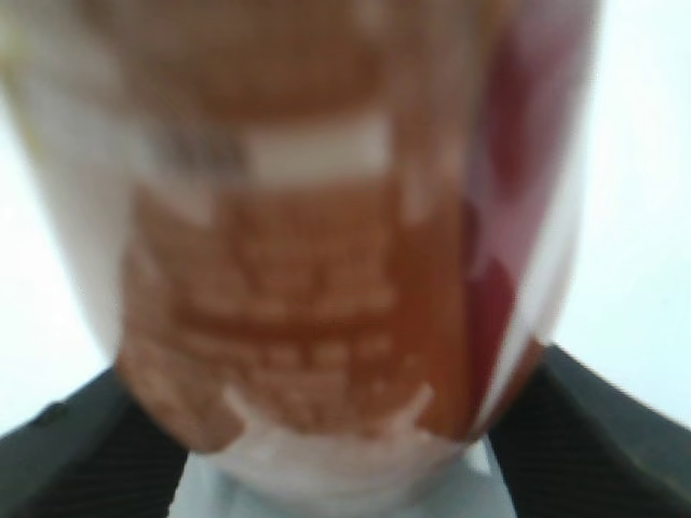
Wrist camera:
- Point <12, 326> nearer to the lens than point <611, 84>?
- yep
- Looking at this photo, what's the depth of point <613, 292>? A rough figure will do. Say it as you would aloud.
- one hundred nine millimetres
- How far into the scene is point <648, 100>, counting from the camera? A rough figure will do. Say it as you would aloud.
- one hundred thirty-eight millimetres
